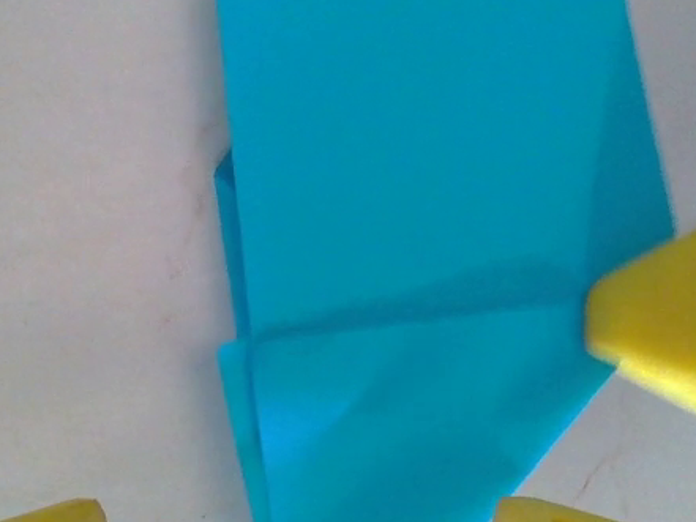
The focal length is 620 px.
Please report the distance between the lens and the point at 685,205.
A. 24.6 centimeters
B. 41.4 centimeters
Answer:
A
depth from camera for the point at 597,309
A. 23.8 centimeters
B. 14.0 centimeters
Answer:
B
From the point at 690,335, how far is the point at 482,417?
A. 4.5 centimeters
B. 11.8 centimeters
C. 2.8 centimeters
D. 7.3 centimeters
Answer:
A
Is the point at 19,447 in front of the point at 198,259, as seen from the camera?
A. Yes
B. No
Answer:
A
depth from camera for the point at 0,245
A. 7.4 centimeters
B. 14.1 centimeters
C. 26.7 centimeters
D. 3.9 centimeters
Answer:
B
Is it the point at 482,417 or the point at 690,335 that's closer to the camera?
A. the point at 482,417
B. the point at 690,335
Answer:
B
